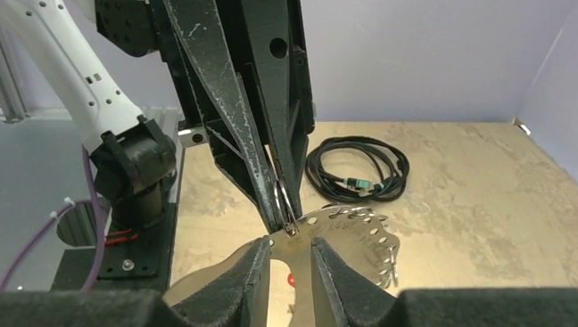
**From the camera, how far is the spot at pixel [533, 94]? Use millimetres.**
Roughly 837 mm.

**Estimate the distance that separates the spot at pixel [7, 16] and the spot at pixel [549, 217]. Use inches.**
Roughly 31.0 in.

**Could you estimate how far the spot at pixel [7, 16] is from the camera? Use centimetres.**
Roughly 40.1 cm.

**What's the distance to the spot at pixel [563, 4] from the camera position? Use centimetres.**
Roughly 73.4 cm.

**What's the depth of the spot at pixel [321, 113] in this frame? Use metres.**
Roughly 0.814 m.

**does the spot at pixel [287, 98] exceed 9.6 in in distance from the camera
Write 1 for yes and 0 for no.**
0

